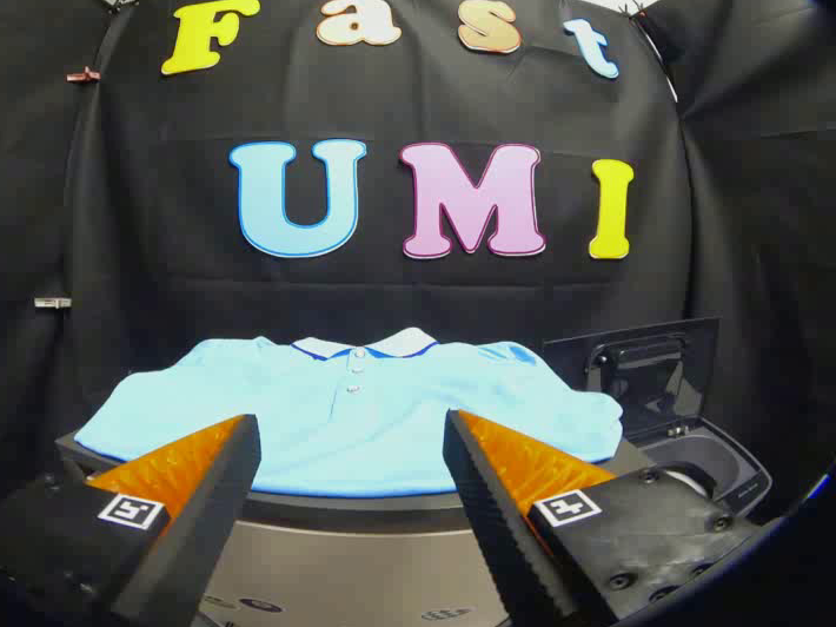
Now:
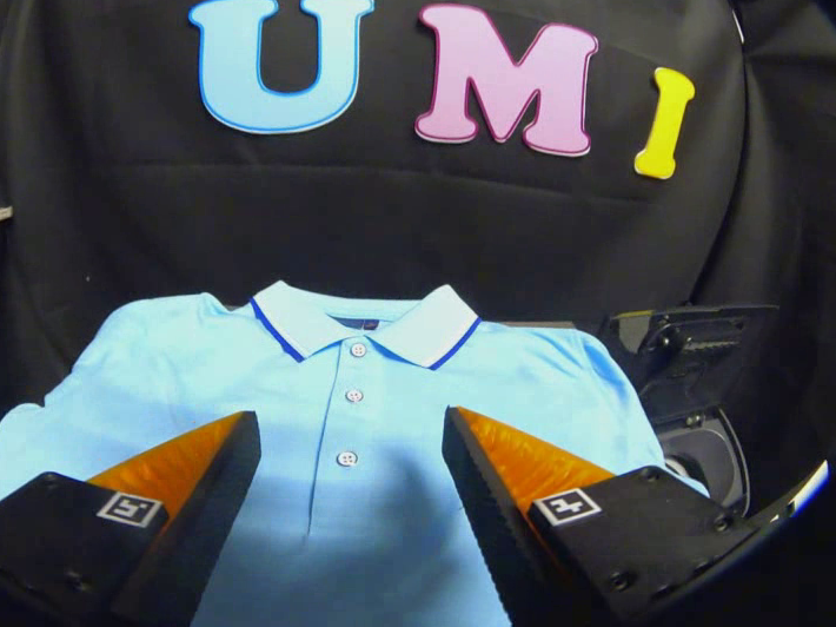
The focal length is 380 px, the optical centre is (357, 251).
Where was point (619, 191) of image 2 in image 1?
[580, 276]
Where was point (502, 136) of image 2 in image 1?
[471, 247]
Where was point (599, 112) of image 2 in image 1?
[549, 213]
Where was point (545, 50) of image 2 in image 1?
[498, 169]
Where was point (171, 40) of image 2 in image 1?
[214, 172]
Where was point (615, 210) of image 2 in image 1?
[578, 293]
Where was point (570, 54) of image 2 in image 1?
[518, 169]
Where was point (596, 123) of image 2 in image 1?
[548, 222]
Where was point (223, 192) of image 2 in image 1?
[255, 302]
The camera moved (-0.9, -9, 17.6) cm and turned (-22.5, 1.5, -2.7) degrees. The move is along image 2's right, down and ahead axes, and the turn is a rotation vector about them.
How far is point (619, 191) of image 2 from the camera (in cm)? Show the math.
Match in image 1: (580, 276)
Lens distortion: too large to triangulate
Depth by eye ~ 67.4 cm
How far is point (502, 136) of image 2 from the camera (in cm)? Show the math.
Match in image 1: (471, 247)
Lens distortion: too large to triangulate
Depth by eye ~ 63.6 cm
